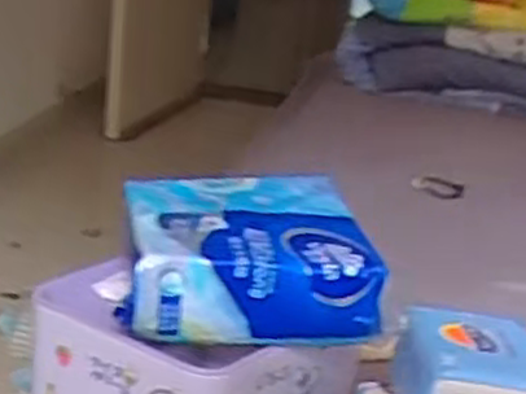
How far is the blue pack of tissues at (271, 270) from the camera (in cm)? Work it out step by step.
Opposite edges: (131, 265), (386, 265)
True span ≈ 16.9 cm
Apparent span = 386 - 131 = 255 px
Focal length ≈ 970 px
Distance from the camera = focal length · true span / apparent span = 970 · 16.9 / 255 = 64.3 cm
